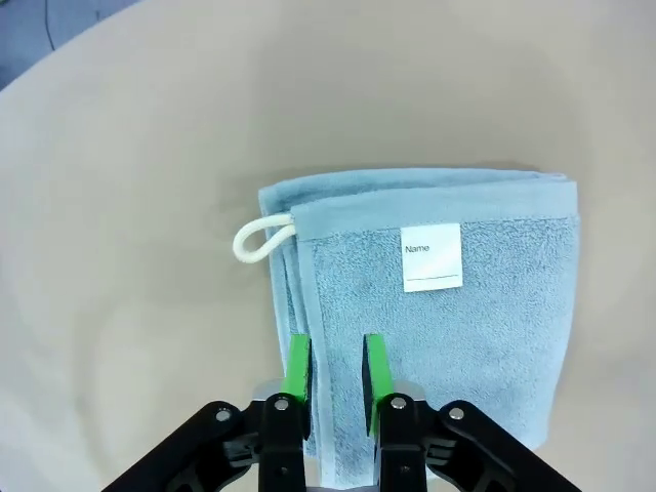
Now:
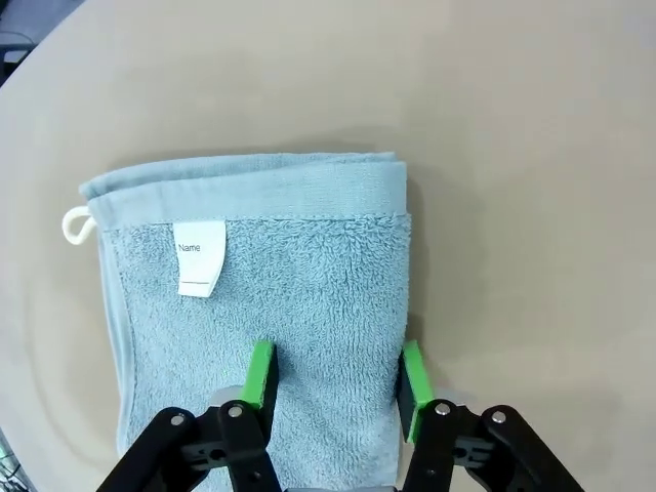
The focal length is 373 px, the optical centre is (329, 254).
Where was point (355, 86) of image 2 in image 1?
[529, 124]
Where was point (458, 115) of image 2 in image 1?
[584, 148]
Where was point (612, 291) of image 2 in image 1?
[651, 249]
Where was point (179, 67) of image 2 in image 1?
[374, 80]
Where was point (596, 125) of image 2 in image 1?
[643, 154]
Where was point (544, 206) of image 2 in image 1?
[622, 203]
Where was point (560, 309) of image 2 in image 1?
[629, 263]
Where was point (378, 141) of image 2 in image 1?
[544, 164]
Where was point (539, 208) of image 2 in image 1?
[620, 204]
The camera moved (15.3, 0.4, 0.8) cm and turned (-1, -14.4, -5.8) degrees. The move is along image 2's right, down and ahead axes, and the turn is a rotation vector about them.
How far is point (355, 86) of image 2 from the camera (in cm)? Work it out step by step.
In image 1: (529, 124)
Lens distortion: too large to triangulate
Estimated depth ≈ 13.9 cm
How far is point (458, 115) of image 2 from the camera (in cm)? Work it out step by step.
In image 1: (584, 148)
Lens distortion: too large to triangulate
Estimated depth ≈ 12.9 cm
